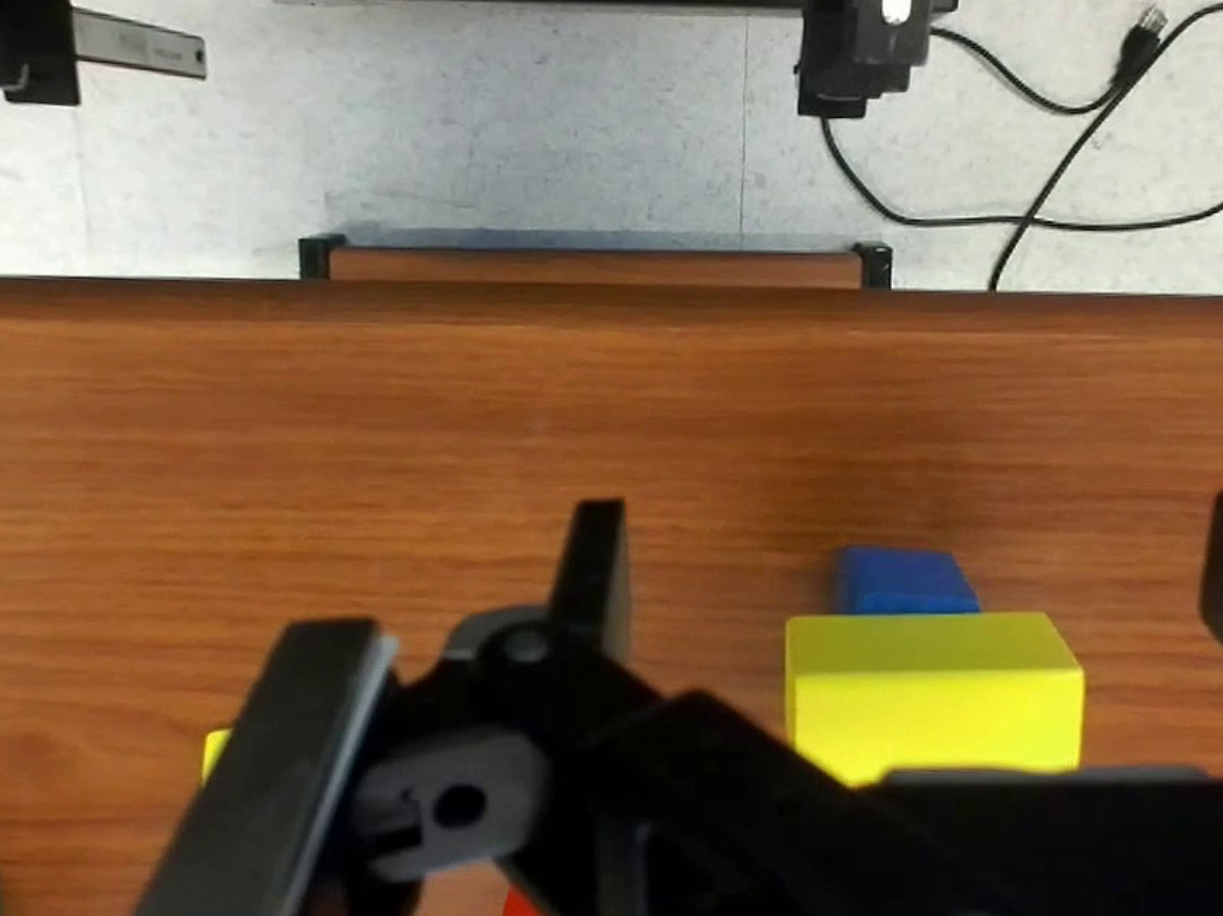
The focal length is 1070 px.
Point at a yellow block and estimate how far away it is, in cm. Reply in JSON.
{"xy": [936, 693], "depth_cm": 21.0}
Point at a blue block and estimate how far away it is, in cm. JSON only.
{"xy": [905, 582], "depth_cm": 25.8}
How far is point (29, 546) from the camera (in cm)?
27.9
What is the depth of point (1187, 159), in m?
0.96
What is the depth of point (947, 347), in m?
0.27
